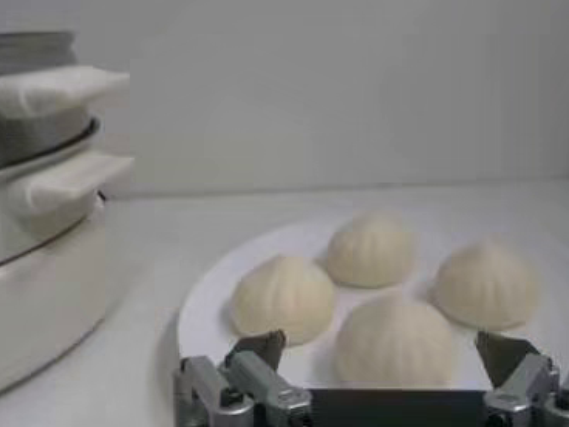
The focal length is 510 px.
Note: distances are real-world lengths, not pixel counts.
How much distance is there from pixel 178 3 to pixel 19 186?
0.369m

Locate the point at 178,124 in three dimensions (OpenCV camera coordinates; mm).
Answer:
(-134, -115, 685)

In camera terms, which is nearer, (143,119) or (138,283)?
(138,283)

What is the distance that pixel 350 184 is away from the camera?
69.8 cm

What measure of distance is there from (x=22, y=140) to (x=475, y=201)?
0.498 meters

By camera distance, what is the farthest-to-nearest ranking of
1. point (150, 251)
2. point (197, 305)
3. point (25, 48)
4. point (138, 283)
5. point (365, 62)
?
point (365, 62) → point (150, 251) → point (138, 283) → point (197, 305) → point (25, 48)

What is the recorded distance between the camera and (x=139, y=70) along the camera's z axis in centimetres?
66.2

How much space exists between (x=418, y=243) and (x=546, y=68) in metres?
0.318

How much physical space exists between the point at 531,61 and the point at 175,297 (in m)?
0.521

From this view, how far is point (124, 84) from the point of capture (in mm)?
393

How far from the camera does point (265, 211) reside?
2.105 ft

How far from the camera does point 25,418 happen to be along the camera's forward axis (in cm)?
34.8

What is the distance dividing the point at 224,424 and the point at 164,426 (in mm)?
206

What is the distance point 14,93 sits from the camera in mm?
321

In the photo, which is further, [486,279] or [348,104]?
[348,104]

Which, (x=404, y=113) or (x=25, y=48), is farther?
(x=404, y=113)

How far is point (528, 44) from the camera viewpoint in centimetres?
61.4

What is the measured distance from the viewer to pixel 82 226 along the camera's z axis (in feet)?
1.335

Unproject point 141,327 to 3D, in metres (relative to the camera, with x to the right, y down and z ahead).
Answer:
(-0.115, 0.093, 0.432)

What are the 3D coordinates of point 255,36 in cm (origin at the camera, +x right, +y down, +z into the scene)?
(-3.2, -21.4, 62.8)

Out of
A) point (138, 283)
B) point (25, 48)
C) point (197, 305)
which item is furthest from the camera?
point (138, 283)

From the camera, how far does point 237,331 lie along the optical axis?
1.269 ft

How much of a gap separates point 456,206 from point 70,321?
1.445ft
